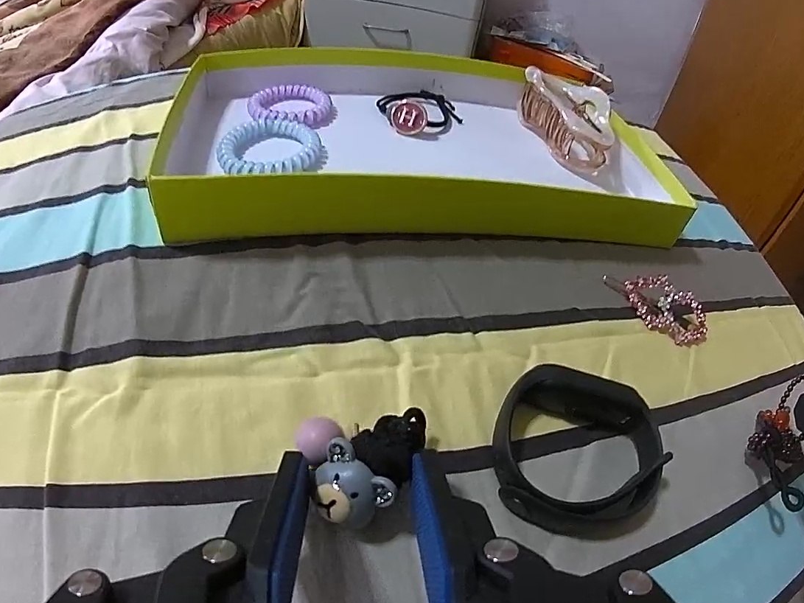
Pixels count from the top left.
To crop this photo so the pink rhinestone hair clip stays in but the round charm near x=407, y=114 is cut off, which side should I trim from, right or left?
left
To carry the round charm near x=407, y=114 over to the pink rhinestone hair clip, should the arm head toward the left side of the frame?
no
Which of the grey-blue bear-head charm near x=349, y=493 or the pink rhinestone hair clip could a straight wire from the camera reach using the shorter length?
the grey-blue bear-head charm
